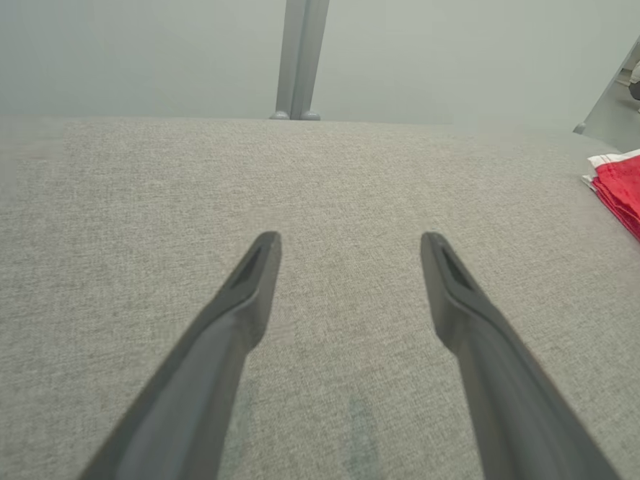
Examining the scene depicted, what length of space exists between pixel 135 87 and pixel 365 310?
537mm

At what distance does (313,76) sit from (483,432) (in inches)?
25.62

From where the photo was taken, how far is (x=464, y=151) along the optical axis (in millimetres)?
355

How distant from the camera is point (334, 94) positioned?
664 mm

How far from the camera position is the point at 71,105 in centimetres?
51.8

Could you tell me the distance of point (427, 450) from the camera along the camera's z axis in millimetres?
139

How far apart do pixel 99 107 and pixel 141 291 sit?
0.498m

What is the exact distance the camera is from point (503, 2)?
63.6 centimetres

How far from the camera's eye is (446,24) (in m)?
0.632

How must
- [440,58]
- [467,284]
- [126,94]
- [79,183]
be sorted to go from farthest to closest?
1. [440,58]
2. [126,94]
3. [79,183]
4. [467,284]

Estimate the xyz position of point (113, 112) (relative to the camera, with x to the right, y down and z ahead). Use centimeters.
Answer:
(-31.7, -19.9, 54.4)

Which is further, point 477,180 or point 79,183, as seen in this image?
point 477,180

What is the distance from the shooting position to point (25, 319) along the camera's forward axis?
0.150 metres

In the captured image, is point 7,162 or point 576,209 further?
point 576,209

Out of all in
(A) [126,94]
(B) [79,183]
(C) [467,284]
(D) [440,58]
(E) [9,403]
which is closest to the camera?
(C) [467,284]

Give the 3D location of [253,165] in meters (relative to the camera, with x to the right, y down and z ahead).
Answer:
(-0.048, -0.056, 0.261)

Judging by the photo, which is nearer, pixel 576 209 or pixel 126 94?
pixel 576 209

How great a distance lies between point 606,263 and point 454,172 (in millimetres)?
138

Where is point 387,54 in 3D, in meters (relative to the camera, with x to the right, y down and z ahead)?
(0.131, -0.356, 0.639)

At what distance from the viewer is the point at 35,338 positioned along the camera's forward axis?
0.145 m

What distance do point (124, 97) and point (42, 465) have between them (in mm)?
550

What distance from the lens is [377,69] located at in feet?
2.146

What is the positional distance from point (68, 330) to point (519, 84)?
0.972 metres
